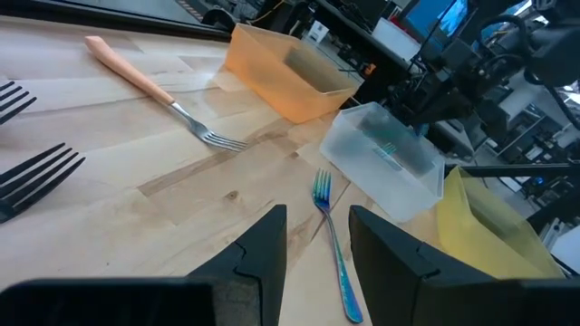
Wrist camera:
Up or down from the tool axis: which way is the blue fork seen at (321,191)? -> down
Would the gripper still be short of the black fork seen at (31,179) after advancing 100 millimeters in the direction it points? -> no
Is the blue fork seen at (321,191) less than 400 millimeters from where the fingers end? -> yes
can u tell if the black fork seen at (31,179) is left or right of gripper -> left
